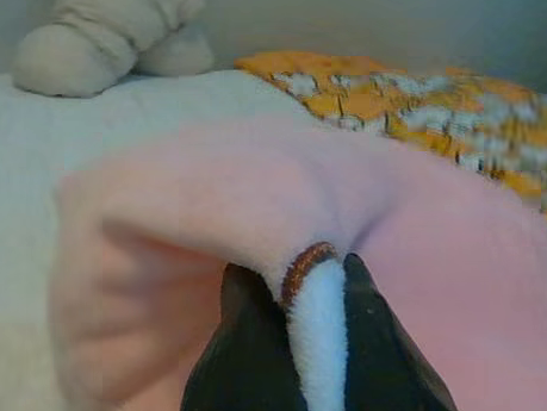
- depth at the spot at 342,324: 6.7 cm.
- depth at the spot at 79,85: 92.4 cm.
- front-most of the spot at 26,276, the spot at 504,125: The spot at 26,276.
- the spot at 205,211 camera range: 8.5 cm.
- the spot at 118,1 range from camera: 96.7 cm.
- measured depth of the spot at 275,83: 115.7 cm.
